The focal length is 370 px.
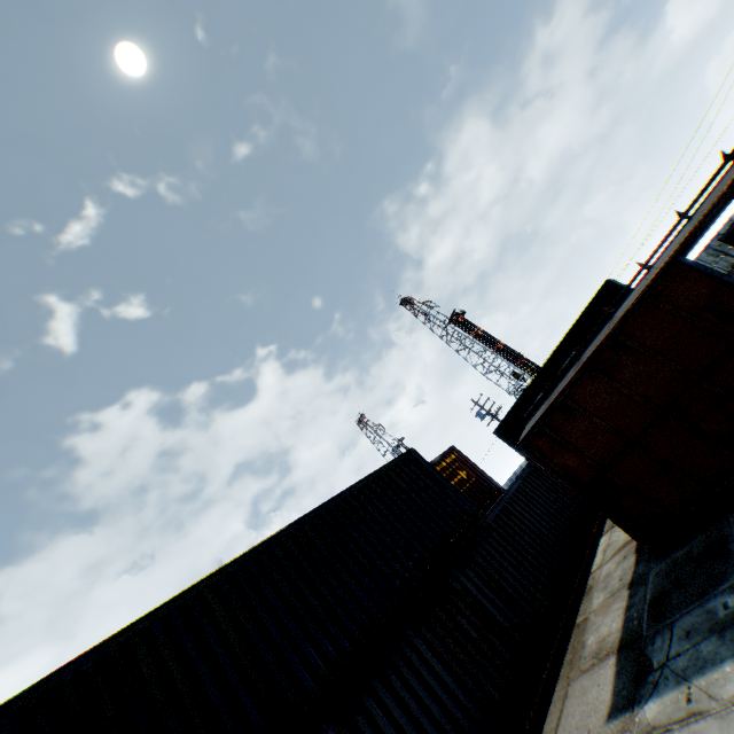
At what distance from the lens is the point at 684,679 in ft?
16.1

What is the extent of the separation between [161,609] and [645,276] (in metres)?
11.3

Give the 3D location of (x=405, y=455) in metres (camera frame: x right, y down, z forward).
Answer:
(1.24, 2.86, 11.83)

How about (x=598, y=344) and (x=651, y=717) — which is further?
(x=598, y=344)

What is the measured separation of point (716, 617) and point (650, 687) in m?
1.38

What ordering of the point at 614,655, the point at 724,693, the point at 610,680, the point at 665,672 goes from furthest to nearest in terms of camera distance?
1. the point at 614,655
2. the point at 610,680
3. the point at 665,672
4. the point at 724,693

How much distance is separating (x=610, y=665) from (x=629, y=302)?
6792mm

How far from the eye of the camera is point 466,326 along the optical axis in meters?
59.5

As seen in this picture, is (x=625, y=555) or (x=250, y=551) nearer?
(x=250, y=551)

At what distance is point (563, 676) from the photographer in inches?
302

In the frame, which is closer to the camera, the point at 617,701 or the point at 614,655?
the point at 617,701

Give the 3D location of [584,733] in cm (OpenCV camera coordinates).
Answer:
(345, 582, 582)

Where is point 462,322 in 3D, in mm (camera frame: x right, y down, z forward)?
(15599, -7192, 59781)

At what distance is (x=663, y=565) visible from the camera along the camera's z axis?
24.4 feet

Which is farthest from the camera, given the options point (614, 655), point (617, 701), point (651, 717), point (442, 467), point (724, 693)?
point (442, 467)

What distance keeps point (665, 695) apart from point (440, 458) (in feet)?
38.3

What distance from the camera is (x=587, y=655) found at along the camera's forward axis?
7.44 m

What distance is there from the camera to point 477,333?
5844 cm

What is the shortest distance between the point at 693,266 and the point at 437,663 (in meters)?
8.88

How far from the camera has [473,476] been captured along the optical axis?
1645 centimetres

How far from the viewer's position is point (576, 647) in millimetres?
8094

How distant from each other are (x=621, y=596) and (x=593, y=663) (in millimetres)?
1675

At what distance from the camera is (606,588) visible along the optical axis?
894 centimetres
